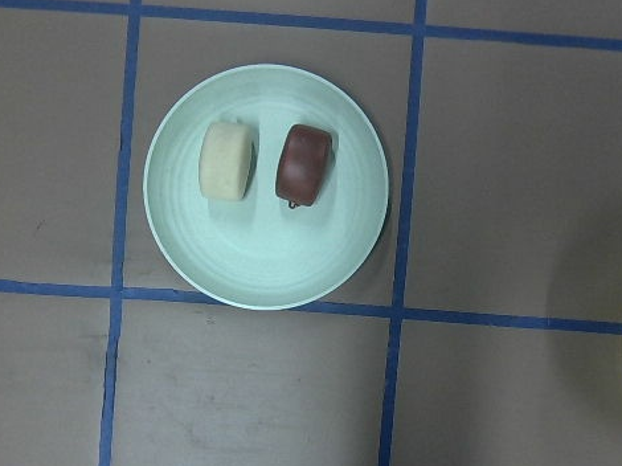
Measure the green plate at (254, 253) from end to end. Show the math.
True size ≈ 20.0 cm
Edges: (143, 187), (388, 187)
Size in the image = 388 - 143 = 245 px
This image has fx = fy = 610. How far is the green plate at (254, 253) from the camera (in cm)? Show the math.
Distance from the camera = focal length * true size / size in the image = 610 * 20.0 / 245 = 49.8 cm
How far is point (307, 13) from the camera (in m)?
0.519
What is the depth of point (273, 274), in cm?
52.2
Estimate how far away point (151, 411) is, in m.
0.532
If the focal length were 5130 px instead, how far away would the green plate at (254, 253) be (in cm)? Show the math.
Distance from the camera = focal length * true size / size in the image = 5130 * 20.0 / 245 = 418.8 cm
